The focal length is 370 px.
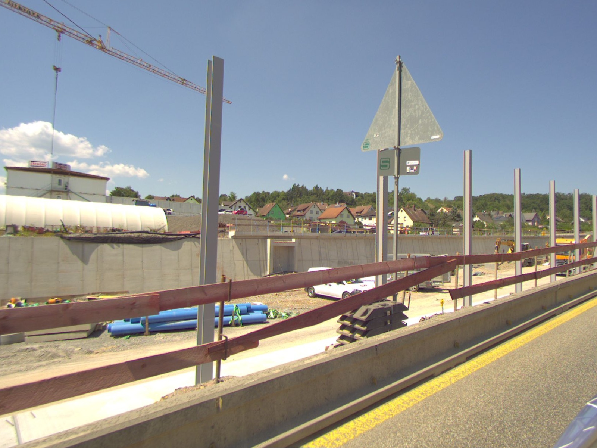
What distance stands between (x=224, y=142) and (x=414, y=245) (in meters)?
46.0

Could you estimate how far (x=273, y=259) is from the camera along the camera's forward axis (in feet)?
110

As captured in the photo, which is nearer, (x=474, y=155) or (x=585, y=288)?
(x=585, y=288)

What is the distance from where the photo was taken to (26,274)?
21.8 metres

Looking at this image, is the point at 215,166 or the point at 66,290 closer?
the point at 215,166

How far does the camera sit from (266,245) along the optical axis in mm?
33151

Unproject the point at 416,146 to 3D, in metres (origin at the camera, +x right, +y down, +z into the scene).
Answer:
(1.43, -0.91, 4.48)

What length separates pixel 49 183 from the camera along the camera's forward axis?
64602mm

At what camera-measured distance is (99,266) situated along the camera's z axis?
2439 cm

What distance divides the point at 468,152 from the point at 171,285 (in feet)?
71.7

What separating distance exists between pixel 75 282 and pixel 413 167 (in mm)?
24635

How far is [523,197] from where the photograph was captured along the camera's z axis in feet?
53.5

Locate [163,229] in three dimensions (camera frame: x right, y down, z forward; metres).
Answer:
(-20.87, 0.84, 57.58)

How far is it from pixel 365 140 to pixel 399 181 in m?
0.80

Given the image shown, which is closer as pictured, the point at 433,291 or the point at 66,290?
the point at 66,290

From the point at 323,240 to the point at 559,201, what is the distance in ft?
71.8

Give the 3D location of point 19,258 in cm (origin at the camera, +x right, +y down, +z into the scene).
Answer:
(-1628, 194, 2176)

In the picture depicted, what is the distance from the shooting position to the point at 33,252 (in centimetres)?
2226

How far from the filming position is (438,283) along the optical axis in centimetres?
2509

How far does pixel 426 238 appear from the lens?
2020 inches

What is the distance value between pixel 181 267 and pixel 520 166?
74.3 ft

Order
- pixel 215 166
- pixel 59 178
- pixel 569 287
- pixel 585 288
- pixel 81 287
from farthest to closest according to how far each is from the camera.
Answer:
pixel 59 178 > pixel 81 287 > pixel 585 288 > pixel 569 287 > pixel 215 166

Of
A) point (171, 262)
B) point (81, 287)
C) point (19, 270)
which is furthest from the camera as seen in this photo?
point (171, 262)
